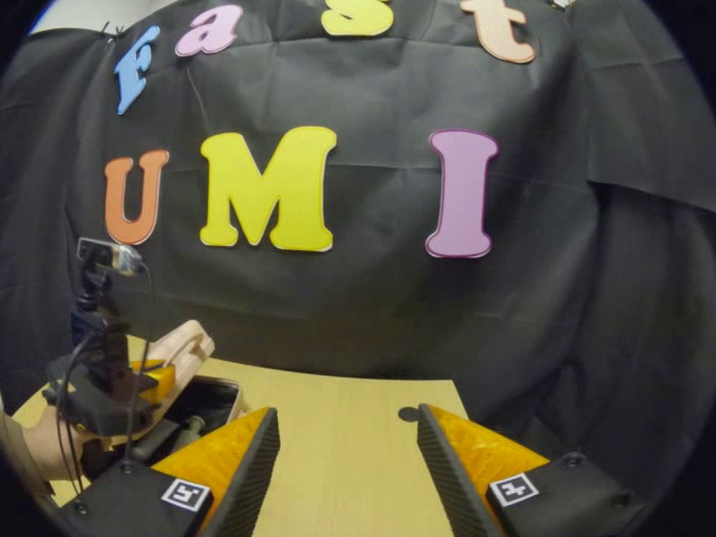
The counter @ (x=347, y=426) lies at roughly sixty-six centimetres from the camera.
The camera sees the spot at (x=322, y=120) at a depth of seventy-five centimetres.
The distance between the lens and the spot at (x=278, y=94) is seventy-five centimetres.
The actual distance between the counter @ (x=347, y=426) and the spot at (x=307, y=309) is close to thirty-four centimetres.
